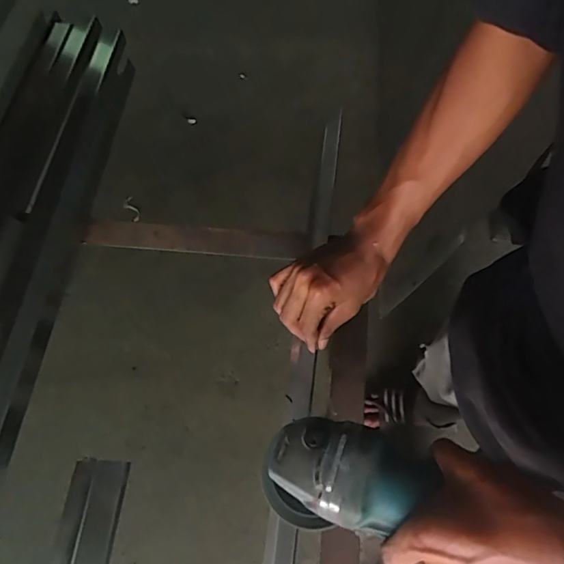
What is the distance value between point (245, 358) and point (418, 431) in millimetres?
509

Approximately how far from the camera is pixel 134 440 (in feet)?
4.231

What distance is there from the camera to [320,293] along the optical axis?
45.0 cm

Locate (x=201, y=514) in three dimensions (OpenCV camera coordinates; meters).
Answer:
(-0.207, 0.599, 1.207)

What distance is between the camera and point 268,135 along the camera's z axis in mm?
1724

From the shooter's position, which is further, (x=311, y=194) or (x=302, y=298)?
(x=311, y=194)

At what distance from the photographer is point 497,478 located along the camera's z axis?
11.68 inches

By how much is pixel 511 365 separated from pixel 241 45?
1.566m

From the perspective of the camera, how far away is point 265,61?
172.9 cm

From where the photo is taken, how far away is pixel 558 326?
32.0 cm

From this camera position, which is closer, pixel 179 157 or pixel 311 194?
pixel 179 157

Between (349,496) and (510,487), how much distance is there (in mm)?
104

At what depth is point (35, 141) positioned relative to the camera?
2.191 feet

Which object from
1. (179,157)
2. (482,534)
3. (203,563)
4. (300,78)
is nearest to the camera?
(482,534)

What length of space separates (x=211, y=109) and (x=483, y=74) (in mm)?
1376

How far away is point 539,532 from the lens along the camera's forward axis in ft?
0.856

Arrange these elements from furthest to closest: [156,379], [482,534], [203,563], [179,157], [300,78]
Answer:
[300,78] > [179,157] > [156,379] > [203,563] > [482,534]

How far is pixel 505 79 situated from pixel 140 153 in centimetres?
133.3

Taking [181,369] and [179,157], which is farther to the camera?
[179,157]

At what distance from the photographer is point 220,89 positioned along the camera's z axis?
5.364 ft

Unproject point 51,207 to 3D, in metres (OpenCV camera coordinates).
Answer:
(-0.305, -0.098, 0.620)

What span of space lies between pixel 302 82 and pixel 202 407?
128.4 cm

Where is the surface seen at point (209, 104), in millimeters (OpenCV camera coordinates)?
(-252, -617, 1625)
